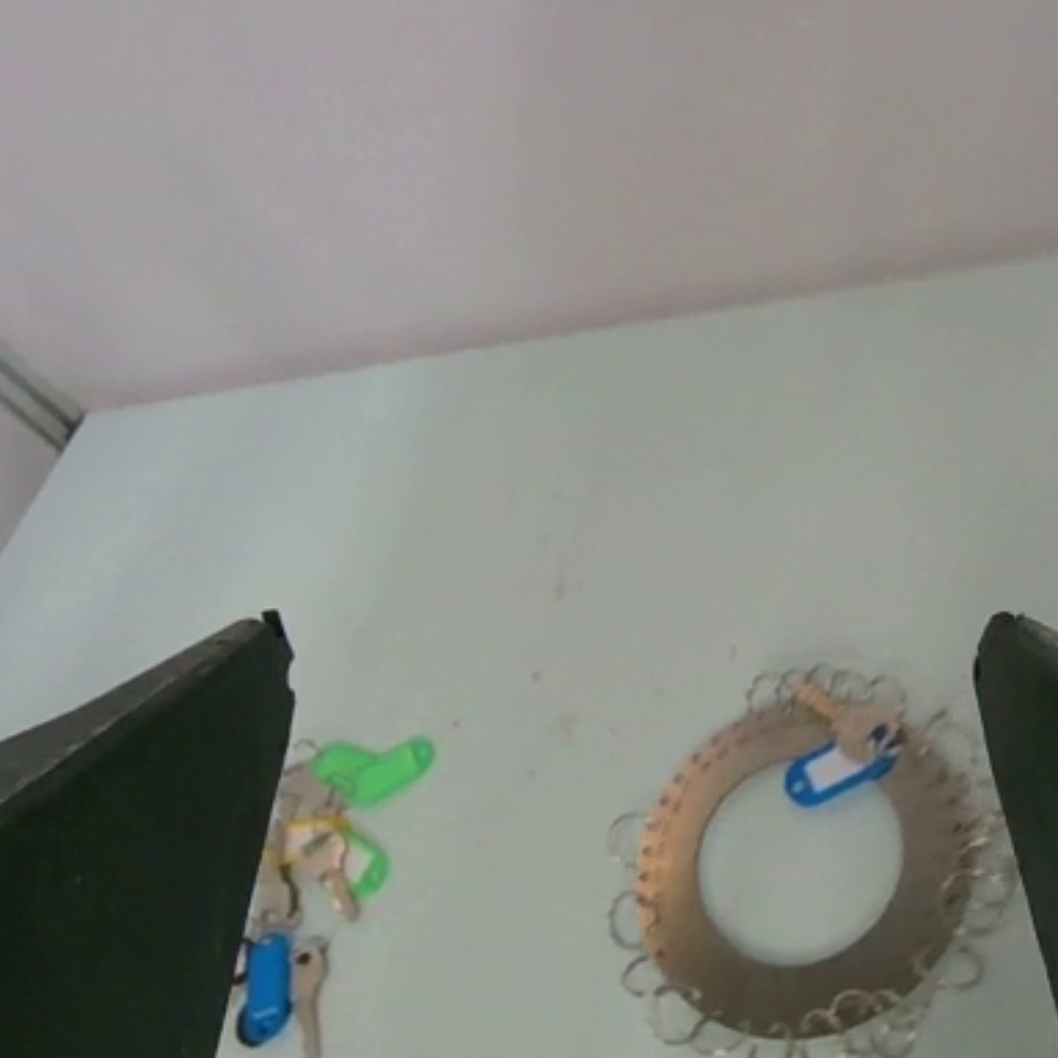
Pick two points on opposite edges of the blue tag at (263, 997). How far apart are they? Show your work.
Real span ≈ 4.5 cm
Opposite edges: (263, 938), (263, 1042)
Apparent span = 1042 - 938 = 104 px
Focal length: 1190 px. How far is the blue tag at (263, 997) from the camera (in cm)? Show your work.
Depth = focal length · real span / apparent span = 1190 · 4.5 / 104 = 51.5 cm
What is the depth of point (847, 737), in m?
0.491
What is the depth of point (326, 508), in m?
0.751
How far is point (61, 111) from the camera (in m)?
0.716
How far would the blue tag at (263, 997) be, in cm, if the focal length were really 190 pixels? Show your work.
Depth = focal length · real span / apparent span = 190 · 4.5 / 104 = 8.2 cm
